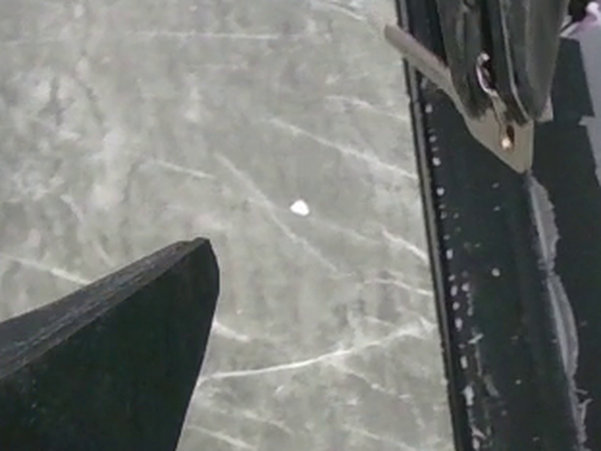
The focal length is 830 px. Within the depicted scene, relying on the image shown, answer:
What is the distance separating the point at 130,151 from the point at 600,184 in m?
0.288

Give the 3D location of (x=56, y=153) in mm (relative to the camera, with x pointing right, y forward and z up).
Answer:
(-123, 471, 39)

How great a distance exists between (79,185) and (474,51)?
1.208 ft

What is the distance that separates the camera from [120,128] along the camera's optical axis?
0.483 metres

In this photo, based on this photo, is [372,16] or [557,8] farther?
[372,16]

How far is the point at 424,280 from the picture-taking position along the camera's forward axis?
1.560 feet

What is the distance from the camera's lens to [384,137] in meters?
0.511

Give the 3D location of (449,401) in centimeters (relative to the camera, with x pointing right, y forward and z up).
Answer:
(8.1, 44.8, -9.5)

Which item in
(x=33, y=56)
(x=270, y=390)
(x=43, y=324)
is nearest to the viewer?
(x=43, y=324)

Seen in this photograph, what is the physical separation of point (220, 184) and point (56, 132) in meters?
0.088

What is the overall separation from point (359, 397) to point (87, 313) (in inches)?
13.42

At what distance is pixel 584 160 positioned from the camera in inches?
20.72

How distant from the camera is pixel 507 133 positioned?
0.134 meters

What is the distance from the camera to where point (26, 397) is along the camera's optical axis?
9.9 cm

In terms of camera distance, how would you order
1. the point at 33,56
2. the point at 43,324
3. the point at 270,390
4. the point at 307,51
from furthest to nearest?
the point at 307,51 > the point at 33,56 > the point at 270,390 > the point at 43,324

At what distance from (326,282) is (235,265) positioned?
49 mm

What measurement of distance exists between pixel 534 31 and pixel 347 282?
35.1cm

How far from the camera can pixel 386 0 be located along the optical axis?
557 millimetres

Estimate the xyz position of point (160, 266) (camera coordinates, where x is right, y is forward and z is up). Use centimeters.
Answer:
(-2.0, 13.5, -0.6)

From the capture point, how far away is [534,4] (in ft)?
0.395

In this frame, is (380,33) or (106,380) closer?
(106,380)

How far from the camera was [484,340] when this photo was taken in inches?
18.32

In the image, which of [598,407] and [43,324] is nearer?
[43,324]
